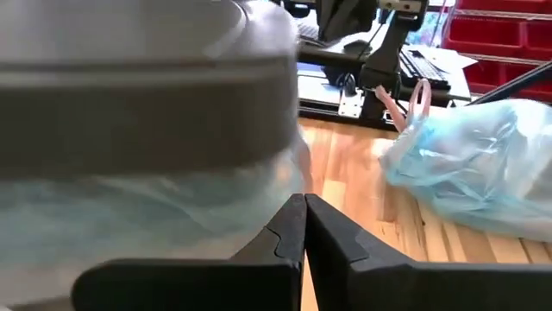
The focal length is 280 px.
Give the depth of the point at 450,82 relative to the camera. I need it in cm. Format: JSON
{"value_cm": 98.4}
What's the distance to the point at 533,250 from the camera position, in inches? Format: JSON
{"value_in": 16.6}
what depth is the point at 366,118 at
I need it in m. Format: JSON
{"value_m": 0.715}
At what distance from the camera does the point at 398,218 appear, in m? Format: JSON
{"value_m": 0.462}
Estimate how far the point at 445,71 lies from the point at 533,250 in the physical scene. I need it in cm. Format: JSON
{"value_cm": 85.7}
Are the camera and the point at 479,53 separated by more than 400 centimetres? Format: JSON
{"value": false}
